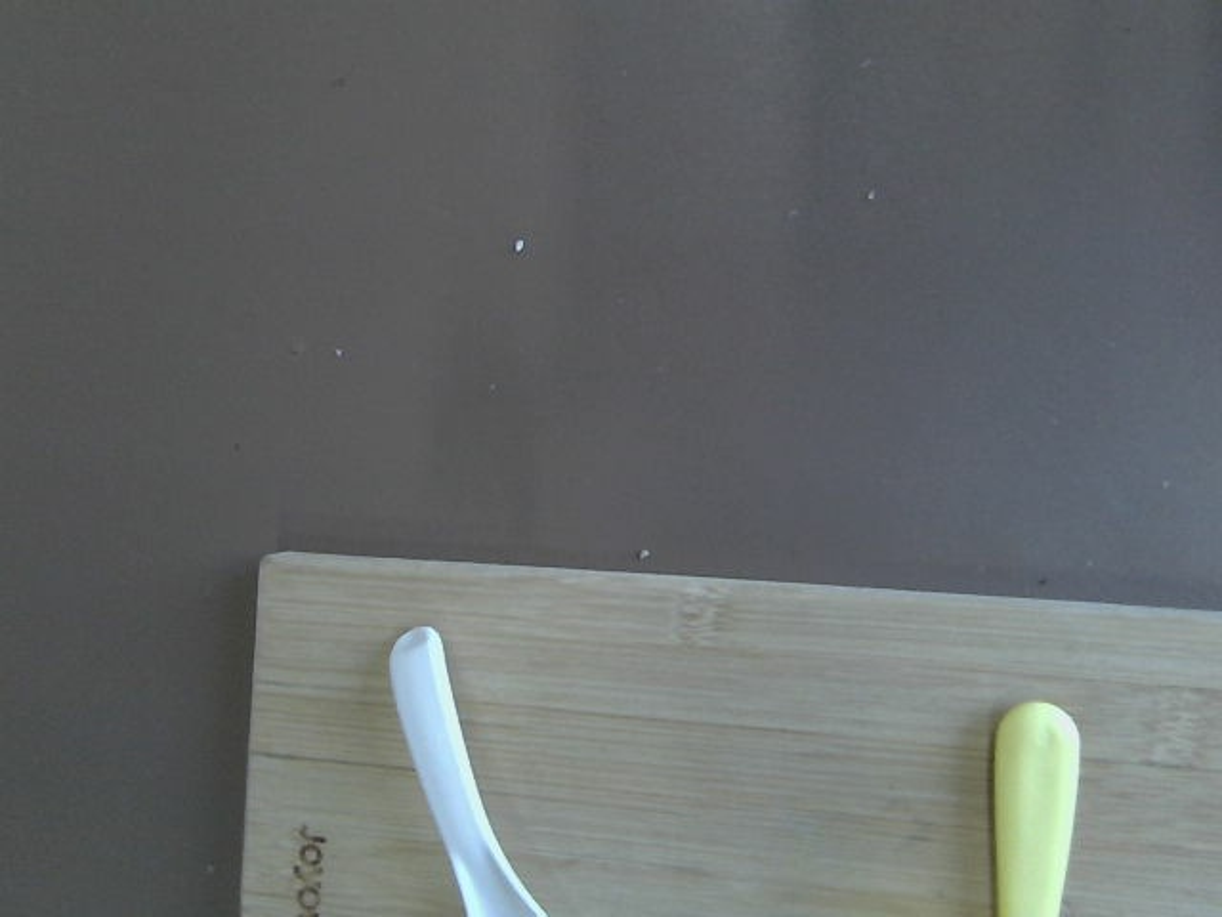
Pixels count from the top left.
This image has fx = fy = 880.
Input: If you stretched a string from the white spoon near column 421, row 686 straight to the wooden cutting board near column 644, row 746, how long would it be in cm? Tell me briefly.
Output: My estimate is 6.9 cm.
